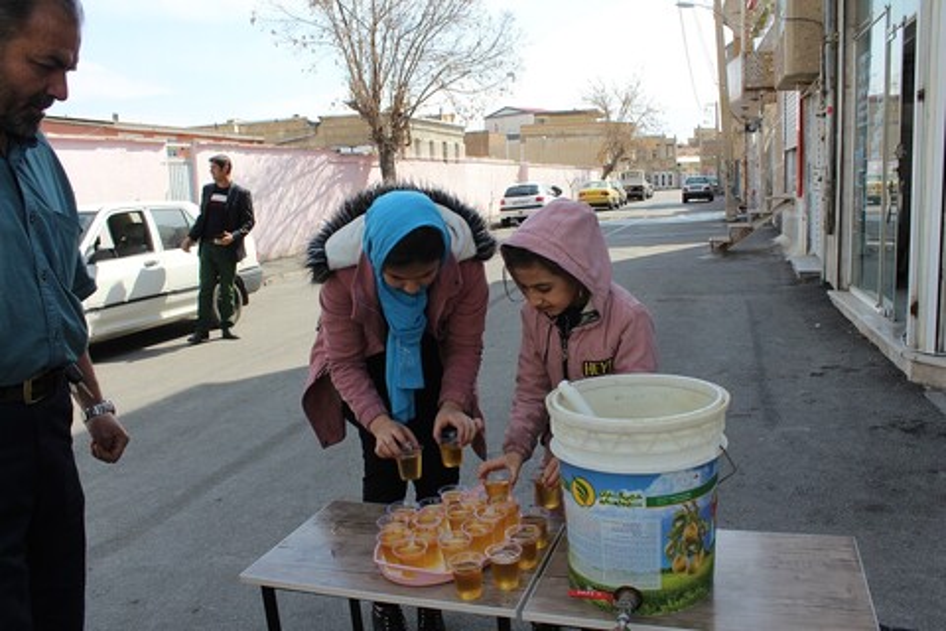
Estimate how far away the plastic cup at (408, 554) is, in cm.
223.0
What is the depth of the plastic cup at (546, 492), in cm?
260.2
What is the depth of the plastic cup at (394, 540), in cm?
232.3
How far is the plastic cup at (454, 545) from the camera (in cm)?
222.9
